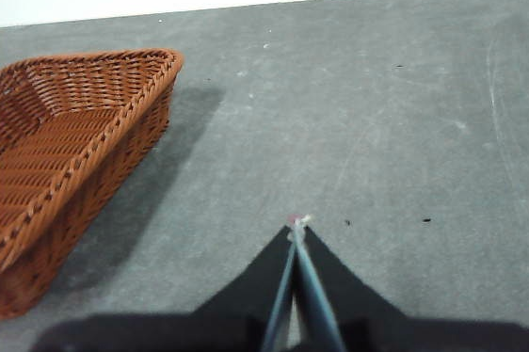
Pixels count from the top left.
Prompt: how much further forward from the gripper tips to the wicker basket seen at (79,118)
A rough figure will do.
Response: 12 inches

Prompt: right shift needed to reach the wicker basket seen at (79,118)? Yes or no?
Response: no

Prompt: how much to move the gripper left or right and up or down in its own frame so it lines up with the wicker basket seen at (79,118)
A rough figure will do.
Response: 9 inches left and 2 inches down

